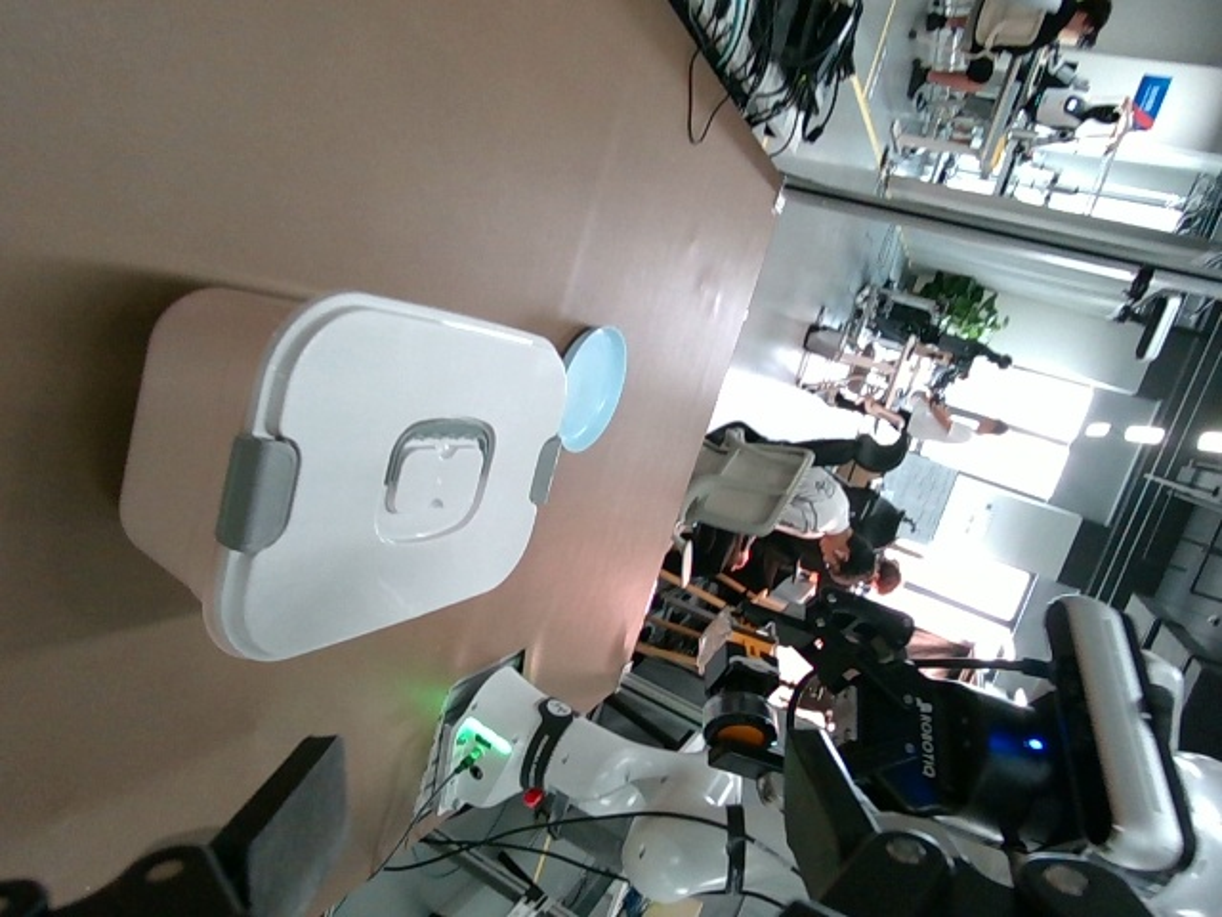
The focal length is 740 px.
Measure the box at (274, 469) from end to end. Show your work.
True span ~ 32.3 cm
Opposite edges: (131, 446), (532, 513)
Span in the image = sqrt((532 - 131)**2 + (513 - 446)**2) = 407 px
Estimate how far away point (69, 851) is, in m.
0.565
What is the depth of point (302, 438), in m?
0.418
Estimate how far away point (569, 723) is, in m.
1.054
